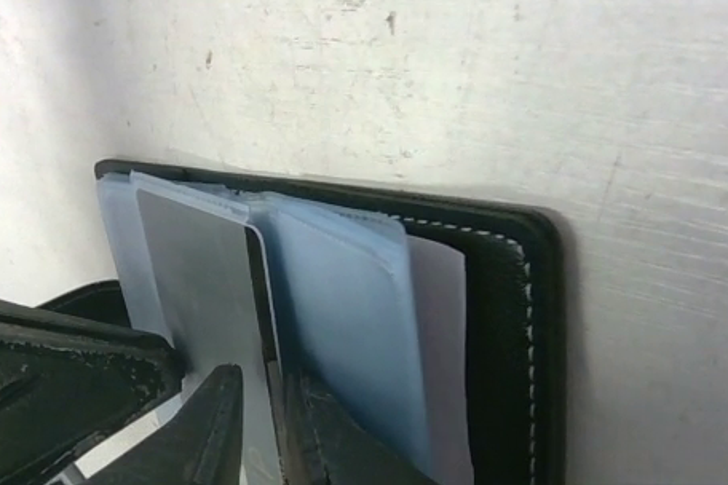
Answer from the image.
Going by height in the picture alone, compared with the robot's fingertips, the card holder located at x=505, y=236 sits higher.
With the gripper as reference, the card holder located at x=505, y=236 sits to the right.
